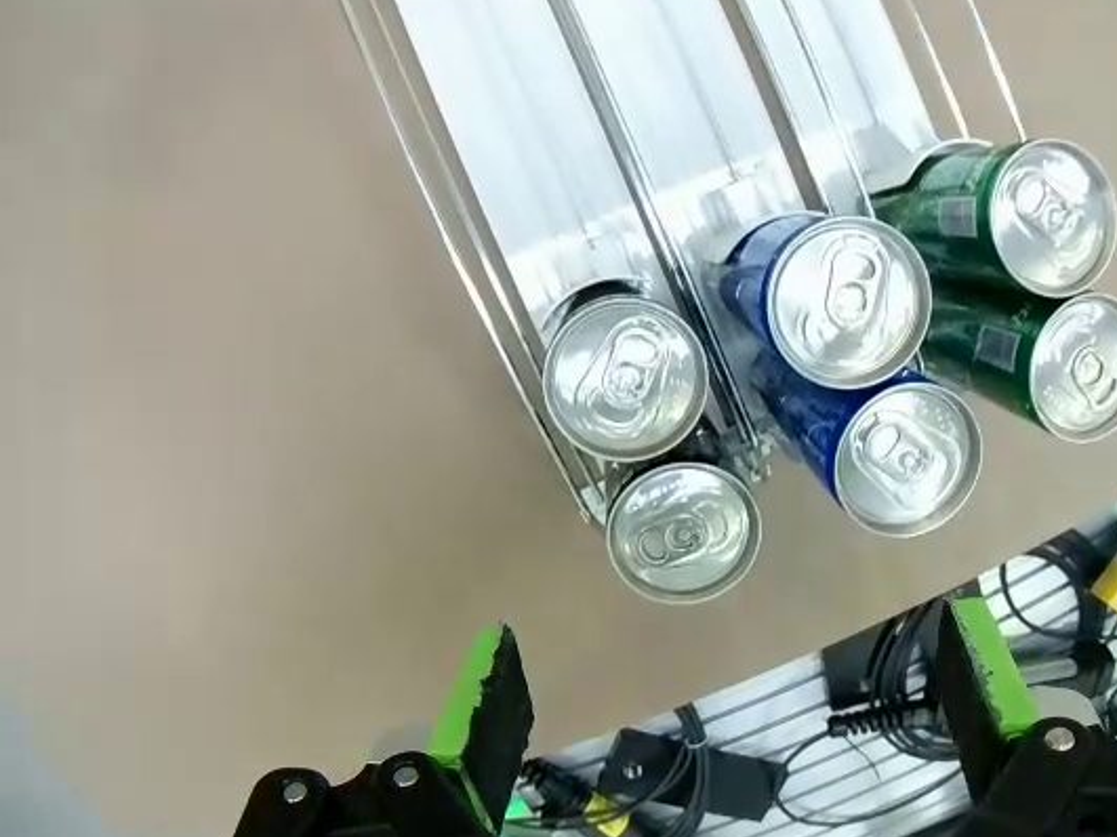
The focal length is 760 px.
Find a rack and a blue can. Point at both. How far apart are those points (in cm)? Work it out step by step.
Rack: pixel (619, 87), depth ≈ 32.3 cm
Blue can: pixel (895, 444), depth ≈ 23.0 cm
Difference in the image plane ≈ 18.4 cm
Depth difference = 32.3 - 23.0 = 9.3 cm
Total distance = √(difference in the image plane² + depth difference²) = √(18.4² + 9.3²) = 20.6 cm
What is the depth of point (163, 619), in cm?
37.2
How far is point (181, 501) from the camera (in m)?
0.355
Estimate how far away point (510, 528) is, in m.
0.376
